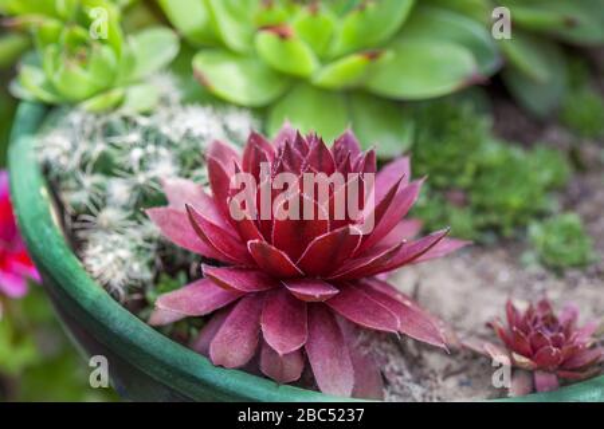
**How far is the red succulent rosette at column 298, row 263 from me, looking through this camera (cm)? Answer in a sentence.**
The red succulent rosette at column 298, row 263 lies at roughly 36.7 centimetres from the camera.

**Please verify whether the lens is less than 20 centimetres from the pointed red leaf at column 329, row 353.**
no

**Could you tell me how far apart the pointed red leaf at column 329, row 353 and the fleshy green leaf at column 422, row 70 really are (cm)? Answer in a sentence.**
The vector from the pointed red leaf at column 329, row 353 to the fleshy green leaf at column 422, row 70 has a length of 12.3 centimetres.

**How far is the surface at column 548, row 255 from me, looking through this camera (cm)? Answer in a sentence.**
The surface at column 548, row 255 is at a depth of 45.6 centimetres.

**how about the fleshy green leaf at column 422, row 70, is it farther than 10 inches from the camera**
yes

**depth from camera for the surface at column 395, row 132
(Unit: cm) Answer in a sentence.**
Seen from the camera, the surface at column 395, row 132 lies at a depth of 45.3 centimetres.

